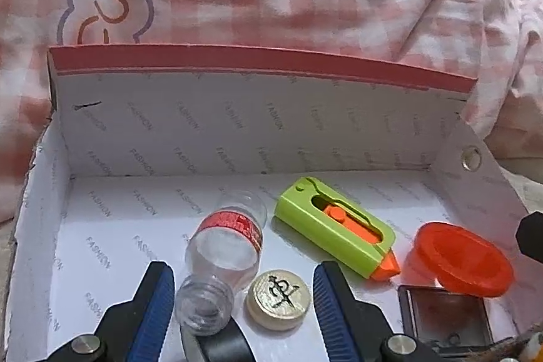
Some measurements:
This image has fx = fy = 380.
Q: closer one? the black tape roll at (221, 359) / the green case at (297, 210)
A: The black tape roll, it seems.
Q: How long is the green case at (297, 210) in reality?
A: Around 68 mm long.
